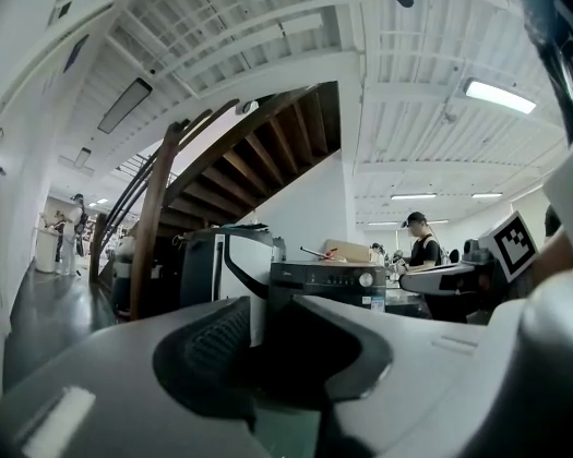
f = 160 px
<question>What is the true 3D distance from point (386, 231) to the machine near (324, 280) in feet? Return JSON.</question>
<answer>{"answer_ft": 17.6}</answer>
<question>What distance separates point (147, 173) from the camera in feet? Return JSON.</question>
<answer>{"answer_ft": 5.3}</answer>
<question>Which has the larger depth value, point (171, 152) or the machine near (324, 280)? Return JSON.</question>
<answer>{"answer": "point (171, 152)"}</answer>
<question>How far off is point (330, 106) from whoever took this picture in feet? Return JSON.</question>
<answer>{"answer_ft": 5.3}</answer>
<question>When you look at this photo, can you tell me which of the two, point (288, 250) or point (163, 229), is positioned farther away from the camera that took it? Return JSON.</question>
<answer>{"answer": "point (288, 250)"}</answer>
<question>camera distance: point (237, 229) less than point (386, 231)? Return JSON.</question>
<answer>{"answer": true}</answer>
